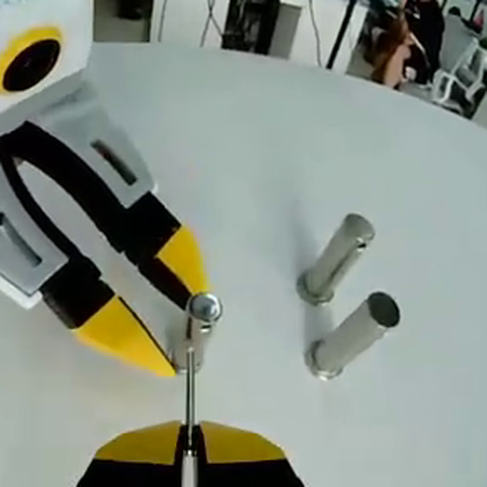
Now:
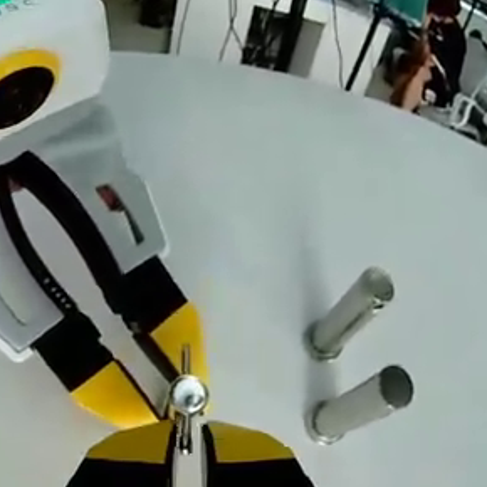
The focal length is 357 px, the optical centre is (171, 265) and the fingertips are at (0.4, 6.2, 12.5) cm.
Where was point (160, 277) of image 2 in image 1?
[156, 208]
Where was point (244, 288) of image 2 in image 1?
[240, 244]
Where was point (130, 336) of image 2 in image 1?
[132, 267]
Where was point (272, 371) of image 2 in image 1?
[272, 317]
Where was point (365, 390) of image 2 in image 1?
[356, 317]
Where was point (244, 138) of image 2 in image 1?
[231, 116]
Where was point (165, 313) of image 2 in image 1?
[165, 237]
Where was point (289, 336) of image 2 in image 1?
[284, 285]
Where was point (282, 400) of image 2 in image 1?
[283, 343]
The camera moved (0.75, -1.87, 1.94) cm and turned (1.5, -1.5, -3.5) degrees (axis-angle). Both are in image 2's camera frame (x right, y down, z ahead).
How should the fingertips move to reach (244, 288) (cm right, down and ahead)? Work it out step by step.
Match in image 1: (240, 244)
Lens distortion: small
Corrected for the turn = (240, 244) rotated by (-1.5, 1.5, 3.5) degrees = (251, 258)
Parallax in y = 258 - 288 = -30 px
Pixels from centre = 258 - 265 = -7 px
Depth = (focal length * move down - pixels from centre * move ahead) / parallax = (357 * (-1.87) - (-7) * 1.94) / (-30) = (-667.59 - (-13.58)) / (-30) = -654.01 / (-30) = 21.8 cm
Right of the camera = (x - centre x) * depth / focal length = (244 - 171) * 21.8 / 357 = 4.5 cm
Down from the camera = (y - centre y) * depth / focal length = (288 - 265) * 21.8 / 357 = 1.4 cm
From the fingertips = (right, down, depth) - fingertips = (4.5, 1.4, 21.8) - (0.4, 6.2, 12.5) = (4.1, -4.8, 9.3) cm
Between the fingers? no
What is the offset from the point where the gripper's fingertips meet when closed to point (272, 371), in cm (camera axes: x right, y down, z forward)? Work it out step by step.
Match in image 1: (272, 317)
Lens distortion: too large to triangulate
Estimated depth ≈ 18.2 cm
Right of the camera ≈ 5.5 cm
Down from the camera ≈ 5.7 cm
From the fingertips = (right, down, depth) - fingertips = (5.5, 5.7, 18.2) - (0.4, 6.2, 12.5) = (5.1, -0.5, 5.7) cm
Between the fingers? no
